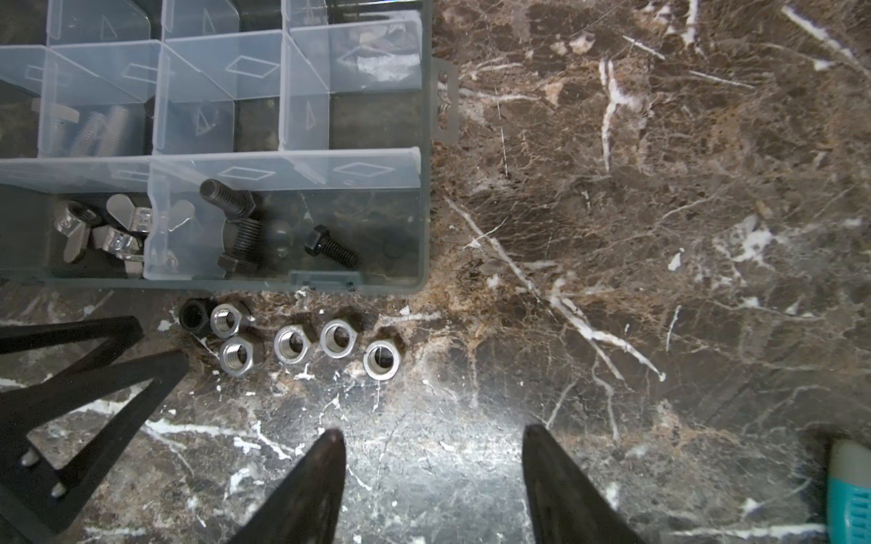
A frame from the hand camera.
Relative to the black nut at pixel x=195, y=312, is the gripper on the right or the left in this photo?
Right.
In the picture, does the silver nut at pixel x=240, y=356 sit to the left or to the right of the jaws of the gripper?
Left.
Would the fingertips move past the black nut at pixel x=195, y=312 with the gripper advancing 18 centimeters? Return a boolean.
True
